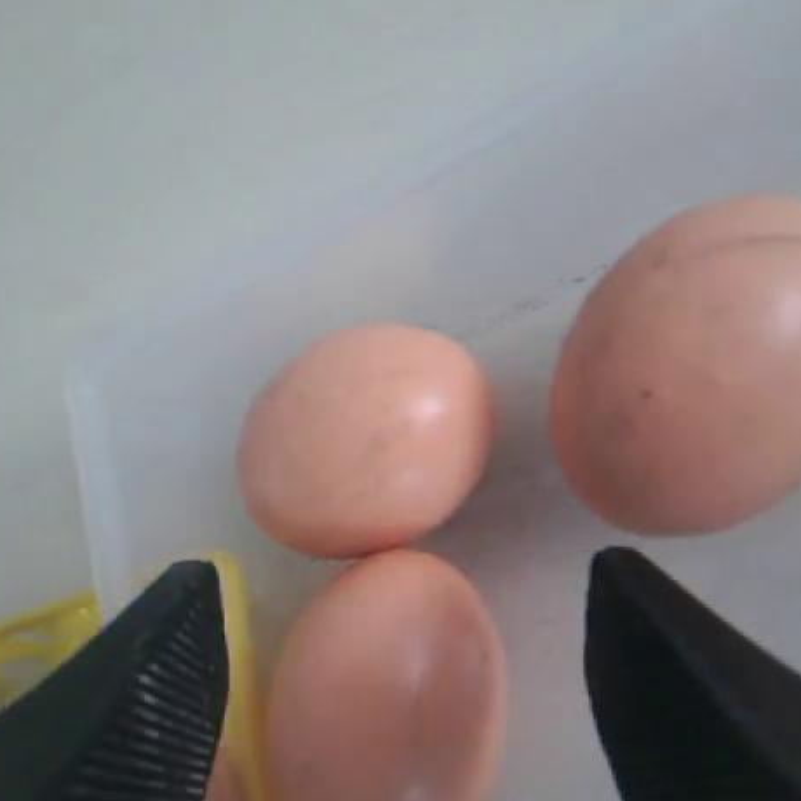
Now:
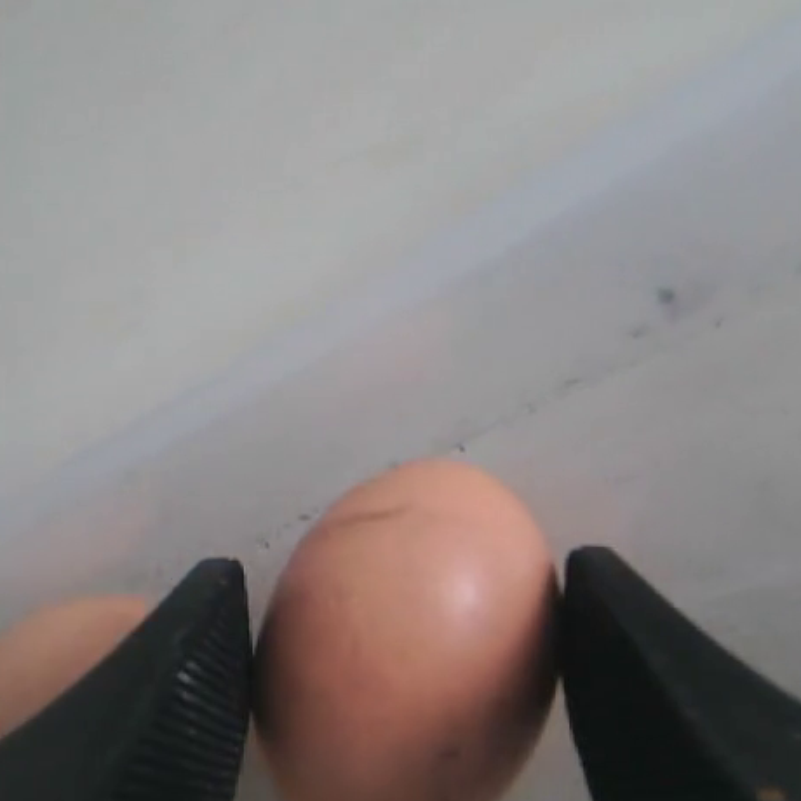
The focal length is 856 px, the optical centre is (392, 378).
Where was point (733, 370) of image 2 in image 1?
out of view
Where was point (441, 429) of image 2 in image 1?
[712, 191]
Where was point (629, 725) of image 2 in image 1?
on the gripper
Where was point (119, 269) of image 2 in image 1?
[365, 67]
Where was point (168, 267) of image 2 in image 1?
[417, 63]
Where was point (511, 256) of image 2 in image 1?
[796, 27]
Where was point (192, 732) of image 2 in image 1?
on the gripper
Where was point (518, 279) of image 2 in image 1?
out of view
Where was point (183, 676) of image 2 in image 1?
on the gripper
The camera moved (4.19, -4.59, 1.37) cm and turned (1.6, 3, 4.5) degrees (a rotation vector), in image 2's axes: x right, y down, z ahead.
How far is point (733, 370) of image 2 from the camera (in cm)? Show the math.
Match in image 1: out of view, so can't triangulate
Depth by eye ≈ 13.6 cm
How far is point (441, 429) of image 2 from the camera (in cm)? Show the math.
Match in image 1: (712, 191)
Lens distortion: small
With the camera's turn undone = (712, 191) rotated by (-1.6, -3, -4.5) degrees = (646, 197)
Shift in y = 197 − 429 = -232 px
Pixels from centre = 197 − 378 = -181 px
Depth = (focal length × move down − pixels from centre × move ahead) / shift = (856 × (-4.59) − (-181) × 1.37) / (-232) = (-3929.04 − (-247.97)) / (-232) = -3681.07 / (-232) = 15.9 cm
